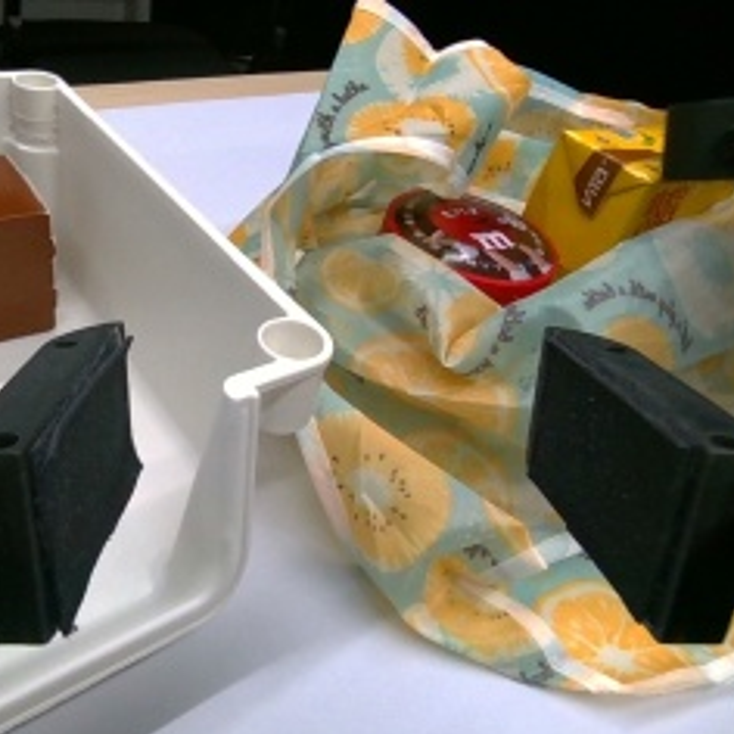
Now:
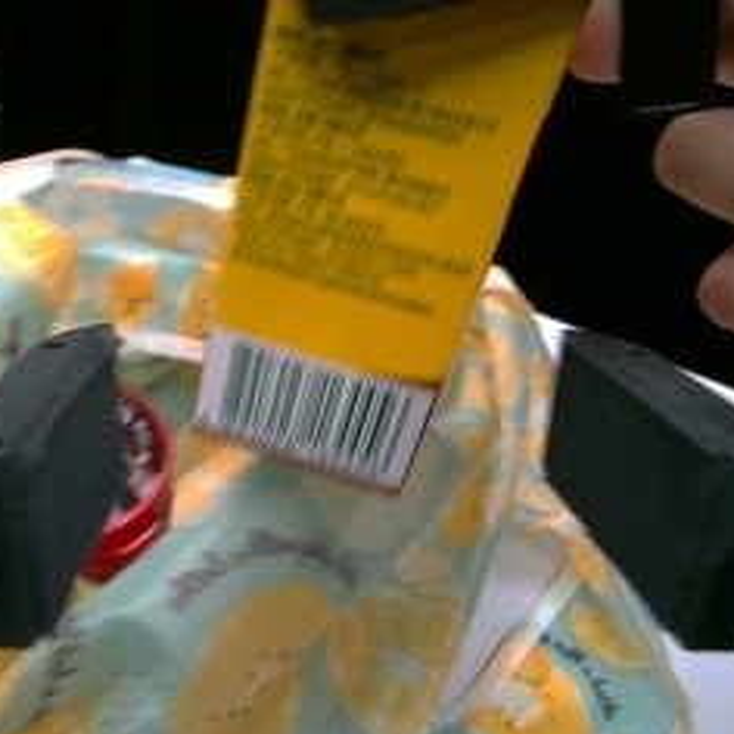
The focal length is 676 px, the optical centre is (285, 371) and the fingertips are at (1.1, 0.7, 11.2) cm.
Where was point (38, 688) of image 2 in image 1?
[489, 344]
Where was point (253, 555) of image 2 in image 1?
[632, 294]
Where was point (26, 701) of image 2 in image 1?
[481, 350]
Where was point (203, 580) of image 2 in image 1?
[602, 297]
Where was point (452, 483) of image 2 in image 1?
out of view
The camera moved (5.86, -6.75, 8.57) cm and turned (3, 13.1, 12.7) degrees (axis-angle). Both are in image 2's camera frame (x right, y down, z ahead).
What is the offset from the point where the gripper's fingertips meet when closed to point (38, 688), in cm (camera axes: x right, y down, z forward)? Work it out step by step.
Match in image 1: (489, 344)
Lens distortion: small
With the camera's turn undone = (489, 344) rotated by (-3, -13.1, -12.7) degrees = (323, 354)
Disparity in y = 354 − 688 = -334 px
Pixels from centre = 354 − 371 = -17 px
Depth = (focal length × move down − pixels from centre × move ahead) / disparity = (676 × (-6.75) − (-17) × 8.57) / (-334) = (-4563 − (-145.69)) / (-334) = -4417.31 / (-334) = 13.2 cm
Right of the camera = (x − centre x) × depth / focal length = (38 − 285) × 13.2 / 676 = -4.8 cm
Down from the camera = (y − centre y) × depth / focal length = (688 − 371) × 13.2 / 676 = 6.2 cm
Offset = (right, down, depth) − fingertips = (-4.8, 6.2, 13.2) − (1.1, 0.7, 11.2) = (-5.9, 5.5, 2.0) cm
Between the fingers? no
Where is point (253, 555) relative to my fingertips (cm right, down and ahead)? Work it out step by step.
Match in image 1: (632, 294)
Lens distortion: small
With the camera's turn undone = (632, 294) rotated by (-3, -13.1, -12.7) degrees = (435, 283)
Disparity in y = 283 − 555 = -272 px
Pixels from centre = 283 − 371 = -88 px
Depth = (focal length × move down − pixels from centre × move ahead) / disparity = (676 × (-6.75) − (-88) × 8.57) / (-272) = (-4563 − (-754.16)) / (-272) = -3808.84 / (-272) = 14.0 cm
Right of the camera = (x − centre x) × depth / focal length = (253 − 285) × 14.0 / 676 = -0.7 cm
Down from the camera = (y − centre y) × depth / focal length = (555 − 371) × 14.0 / 676 = 3.8 cm
Offset = (right, down, depth) − fingertips = (-0.7, 3.8, 14.0) − (1.1, 0.7, 11.2) = (-1.8, 3.1, 2.8) cm
Between the fingers? no
